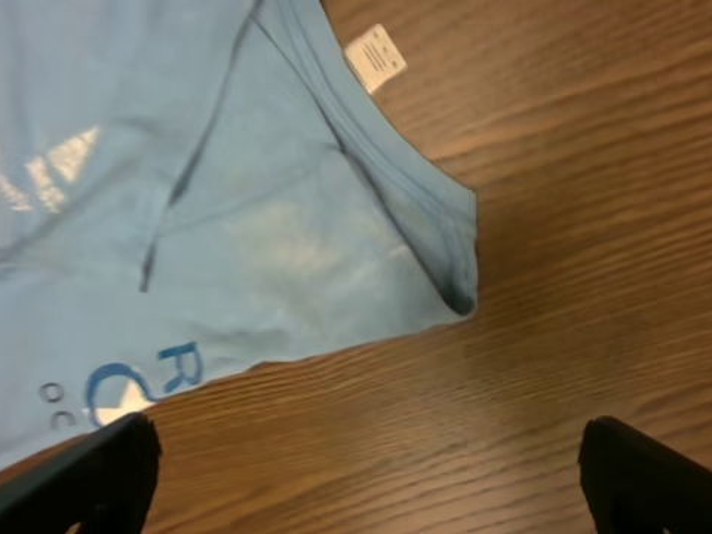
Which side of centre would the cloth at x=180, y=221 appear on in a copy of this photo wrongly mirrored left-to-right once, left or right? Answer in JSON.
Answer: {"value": "right"}
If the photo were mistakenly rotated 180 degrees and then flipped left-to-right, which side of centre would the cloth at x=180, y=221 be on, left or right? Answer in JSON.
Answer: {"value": "left"}
